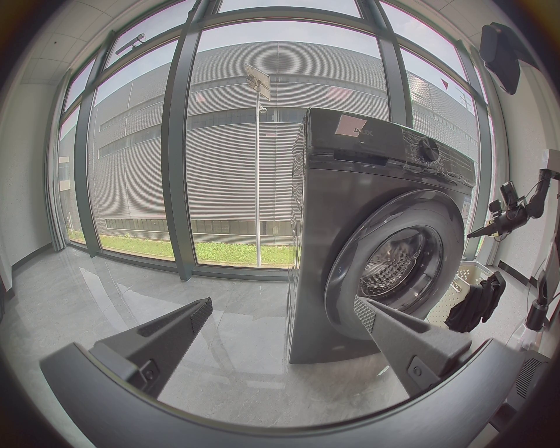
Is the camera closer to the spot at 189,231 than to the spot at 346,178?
nope

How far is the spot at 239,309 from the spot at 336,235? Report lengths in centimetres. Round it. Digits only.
75

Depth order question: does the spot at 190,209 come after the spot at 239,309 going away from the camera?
yep

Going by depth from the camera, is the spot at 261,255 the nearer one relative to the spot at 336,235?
nope

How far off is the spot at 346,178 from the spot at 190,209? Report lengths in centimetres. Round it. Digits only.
104

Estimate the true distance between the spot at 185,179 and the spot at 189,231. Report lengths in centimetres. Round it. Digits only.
38

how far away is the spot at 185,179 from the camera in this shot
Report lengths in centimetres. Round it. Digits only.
92

